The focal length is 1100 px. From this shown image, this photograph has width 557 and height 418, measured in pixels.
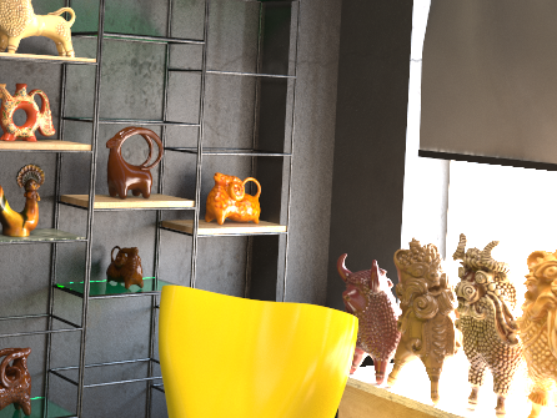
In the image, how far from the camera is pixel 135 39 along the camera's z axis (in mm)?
4525

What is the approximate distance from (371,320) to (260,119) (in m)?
1.33

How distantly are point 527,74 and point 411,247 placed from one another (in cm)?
86

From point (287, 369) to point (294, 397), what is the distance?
0.27ft

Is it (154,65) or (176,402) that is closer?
(176,402)

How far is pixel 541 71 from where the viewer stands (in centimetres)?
417

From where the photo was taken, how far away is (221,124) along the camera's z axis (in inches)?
192

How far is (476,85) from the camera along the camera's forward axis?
14.6 ft

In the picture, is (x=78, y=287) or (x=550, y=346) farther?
(x=78, y=287)

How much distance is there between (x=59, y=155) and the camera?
436 cm

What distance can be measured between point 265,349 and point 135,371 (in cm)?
136

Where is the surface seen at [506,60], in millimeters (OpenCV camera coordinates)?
(873, -575, 4324)

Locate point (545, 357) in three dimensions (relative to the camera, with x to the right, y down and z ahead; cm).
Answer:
(78, 43, 344)

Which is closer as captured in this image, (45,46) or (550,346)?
(550,346)

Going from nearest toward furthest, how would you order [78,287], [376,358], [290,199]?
[376,358] → [78,287] → [290,199]

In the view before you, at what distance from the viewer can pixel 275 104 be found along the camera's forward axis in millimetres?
4927

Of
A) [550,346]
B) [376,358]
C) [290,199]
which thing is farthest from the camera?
[290,199]

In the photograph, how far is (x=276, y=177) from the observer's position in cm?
493

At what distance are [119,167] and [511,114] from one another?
1533 mm

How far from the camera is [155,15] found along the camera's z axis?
15.1 ft

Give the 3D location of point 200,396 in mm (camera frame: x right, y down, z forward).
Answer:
(-248, 579, 3538)

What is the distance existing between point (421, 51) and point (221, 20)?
87 centimetres

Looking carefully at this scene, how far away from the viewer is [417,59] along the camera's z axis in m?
4.73
